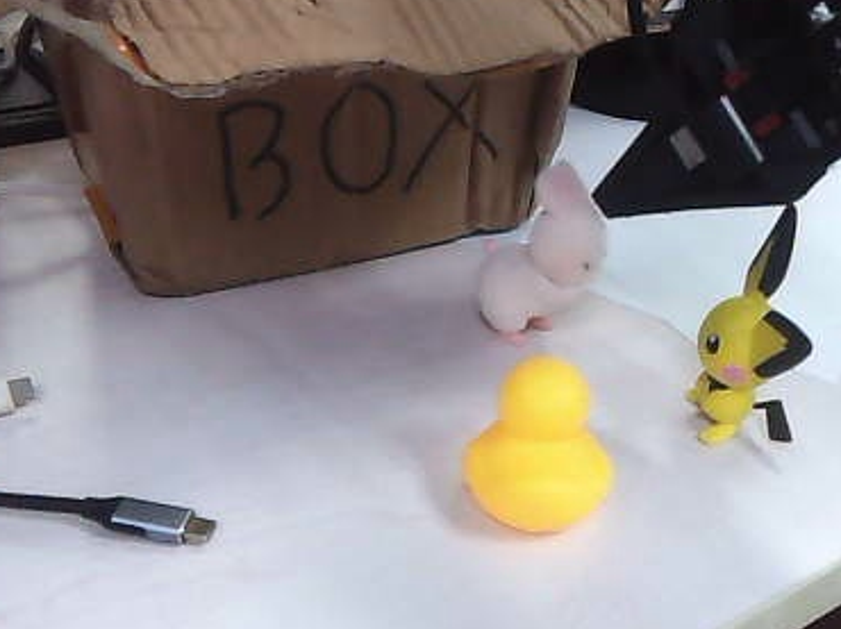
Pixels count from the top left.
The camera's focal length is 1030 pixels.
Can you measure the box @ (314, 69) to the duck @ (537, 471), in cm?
about 13.0 centimetres
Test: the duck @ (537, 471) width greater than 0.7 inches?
yes
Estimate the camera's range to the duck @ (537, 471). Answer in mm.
about 296 millimetres
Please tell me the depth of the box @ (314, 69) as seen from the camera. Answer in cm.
about 29.2 centimetres
